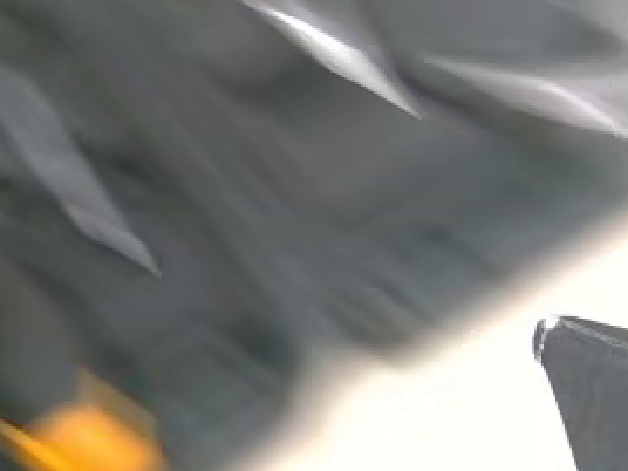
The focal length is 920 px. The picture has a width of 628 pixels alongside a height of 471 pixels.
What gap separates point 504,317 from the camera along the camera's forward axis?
21.1cm

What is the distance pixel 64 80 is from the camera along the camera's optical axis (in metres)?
0.231

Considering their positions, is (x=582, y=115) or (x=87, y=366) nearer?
(x=87, y=366)

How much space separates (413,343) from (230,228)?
0.046m

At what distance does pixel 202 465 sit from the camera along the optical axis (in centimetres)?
17.9

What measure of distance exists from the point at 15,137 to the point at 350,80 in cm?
8.4

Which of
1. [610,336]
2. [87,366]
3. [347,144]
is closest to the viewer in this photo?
[610,336]

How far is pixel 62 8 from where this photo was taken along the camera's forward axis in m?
0.238

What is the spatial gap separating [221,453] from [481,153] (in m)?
0.092

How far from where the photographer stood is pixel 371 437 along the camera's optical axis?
0.648ft

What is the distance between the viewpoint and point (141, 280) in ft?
0.655

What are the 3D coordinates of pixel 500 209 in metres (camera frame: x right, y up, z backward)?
(0.040, 0.006, -0.212)

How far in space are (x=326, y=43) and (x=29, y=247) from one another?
8.8 cm

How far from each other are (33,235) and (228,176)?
4.7 cm

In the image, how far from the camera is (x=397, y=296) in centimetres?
19.5

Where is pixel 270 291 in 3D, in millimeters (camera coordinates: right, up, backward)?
(-9, -12, -193)

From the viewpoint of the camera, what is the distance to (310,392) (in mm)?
188

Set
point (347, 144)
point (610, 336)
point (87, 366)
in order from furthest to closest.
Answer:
point (347, 144) → point (87, 366) → point (610, 336)

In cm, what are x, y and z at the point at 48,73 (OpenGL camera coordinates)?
(-6.9, 4.2, -23.3)

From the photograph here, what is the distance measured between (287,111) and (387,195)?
1.30 inches

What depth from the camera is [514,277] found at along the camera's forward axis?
0.660 ft

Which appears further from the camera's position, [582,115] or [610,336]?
[582,115]
